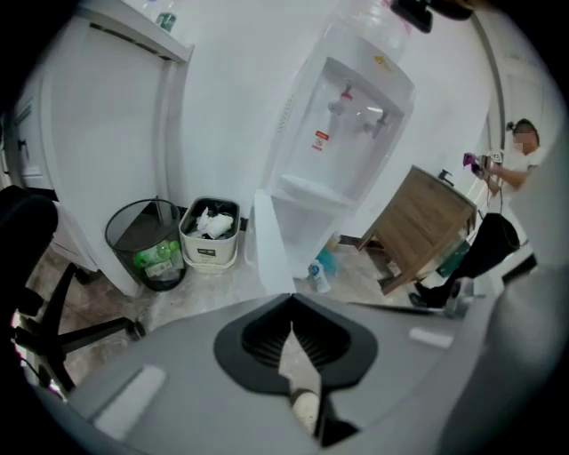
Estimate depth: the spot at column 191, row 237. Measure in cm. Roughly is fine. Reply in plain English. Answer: The spot at column 191, row 237 is at a depth of 35 cm.
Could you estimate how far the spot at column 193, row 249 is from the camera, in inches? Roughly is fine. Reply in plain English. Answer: The depth of the spot at column 193, row 249 is 15 in.
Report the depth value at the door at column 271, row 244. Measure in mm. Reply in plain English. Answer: The door at column 271, row 244 is at a depth of 204 mm.
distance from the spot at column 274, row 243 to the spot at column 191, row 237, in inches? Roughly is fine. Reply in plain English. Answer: Going straight from the spot at column 274, row 243 to the spot at column 191, row 237 covers 12 in.
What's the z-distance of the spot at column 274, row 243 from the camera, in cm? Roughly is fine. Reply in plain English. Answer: The z-distance from the camera to the spot at column 274, row 243 is 21 cm.
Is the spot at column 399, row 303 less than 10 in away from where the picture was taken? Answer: No
